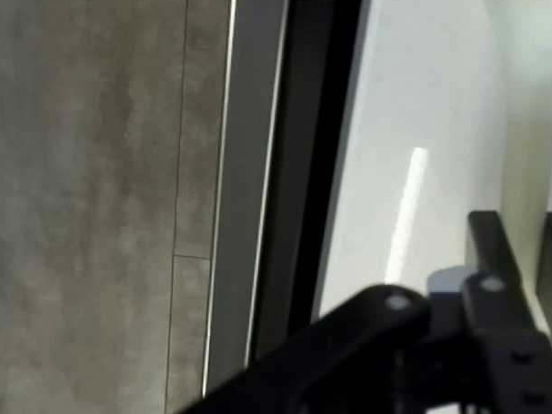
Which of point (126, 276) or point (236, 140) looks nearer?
point (236, 140)

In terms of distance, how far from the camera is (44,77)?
1139mm

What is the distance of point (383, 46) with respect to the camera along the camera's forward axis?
0.168 metres

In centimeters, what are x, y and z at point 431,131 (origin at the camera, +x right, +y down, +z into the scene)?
(4.2, -2.1, 17.8)

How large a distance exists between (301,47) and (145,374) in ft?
4.182

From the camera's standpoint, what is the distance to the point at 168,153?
1.179m

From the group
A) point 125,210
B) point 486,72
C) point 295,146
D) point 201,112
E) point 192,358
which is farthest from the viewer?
point 192,358

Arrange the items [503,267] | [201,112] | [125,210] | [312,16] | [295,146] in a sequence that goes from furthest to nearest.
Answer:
[125,210] > [201,112] > [295,146] > [312,16] > [503,267]

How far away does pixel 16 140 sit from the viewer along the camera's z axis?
1196 mm

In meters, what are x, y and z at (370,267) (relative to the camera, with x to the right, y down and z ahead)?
(0.029, 0.018, 0.201)

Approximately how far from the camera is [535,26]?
0.480ft

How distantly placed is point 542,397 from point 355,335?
3.3 cm

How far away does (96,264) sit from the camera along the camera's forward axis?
1.298 m

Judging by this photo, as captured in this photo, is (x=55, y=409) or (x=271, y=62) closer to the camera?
(x=271, y=62)

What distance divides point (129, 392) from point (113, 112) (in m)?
0.601

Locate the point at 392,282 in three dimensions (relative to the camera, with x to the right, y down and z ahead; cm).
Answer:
(3.6, 2.3, 20.2)

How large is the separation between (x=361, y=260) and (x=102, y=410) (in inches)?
54.27

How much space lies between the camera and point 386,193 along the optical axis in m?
0.188

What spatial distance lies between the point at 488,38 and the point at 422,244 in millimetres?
64

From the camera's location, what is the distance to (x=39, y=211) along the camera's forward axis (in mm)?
1256

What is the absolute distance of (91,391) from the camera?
144.2 centimetres

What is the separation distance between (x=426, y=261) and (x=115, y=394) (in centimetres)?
134.4

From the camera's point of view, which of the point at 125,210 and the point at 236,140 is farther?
the point at 125,210
